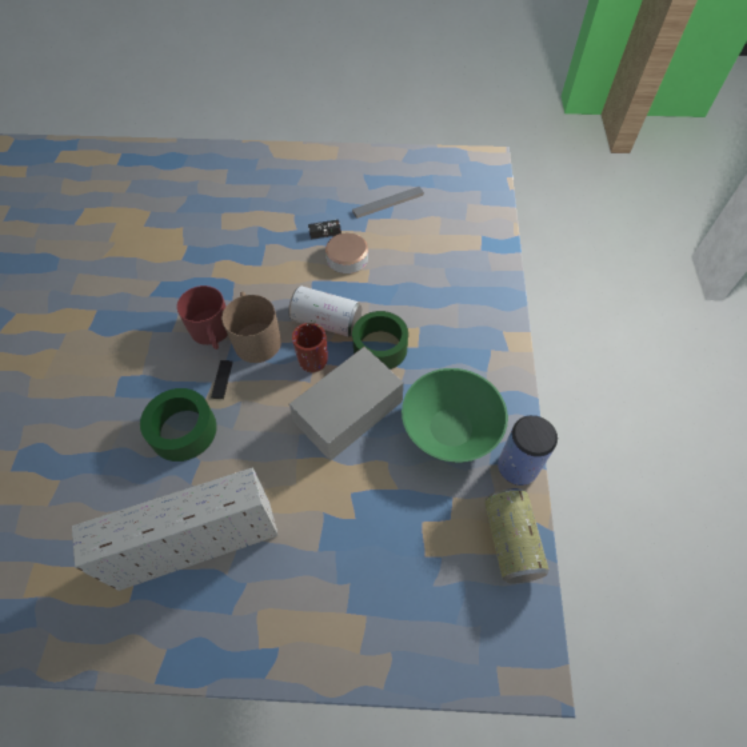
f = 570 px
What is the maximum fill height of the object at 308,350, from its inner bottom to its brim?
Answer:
3 inches
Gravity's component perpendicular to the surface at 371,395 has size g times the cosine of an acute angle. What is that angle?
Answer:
1 degree
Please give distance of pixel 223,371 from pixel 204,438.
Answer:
6 inches
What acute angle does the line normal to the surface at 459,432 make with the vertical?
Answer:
0 degrees
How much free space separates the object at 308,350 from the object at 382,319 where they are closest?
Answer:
2 inches
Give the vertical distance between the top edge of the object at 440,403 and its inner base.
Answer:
2 inches
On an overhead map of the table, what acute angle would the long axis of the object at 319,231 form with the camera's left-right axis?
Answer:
12 degrees
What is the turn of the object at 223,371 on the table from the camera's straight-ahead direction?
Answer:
5 degrees
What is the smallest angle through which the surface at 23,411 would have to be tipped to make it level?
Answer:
0 degrees
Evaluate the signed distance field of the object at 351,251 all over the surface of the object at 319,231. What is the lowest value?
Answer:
1 inch
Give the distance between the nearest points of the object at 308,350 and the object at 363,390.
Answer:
2 inches
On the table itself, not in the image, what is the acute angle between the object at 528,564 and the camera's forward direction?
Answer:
6 degrees
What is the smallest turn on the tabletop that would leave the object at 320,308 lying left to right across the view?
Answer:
19 degrees
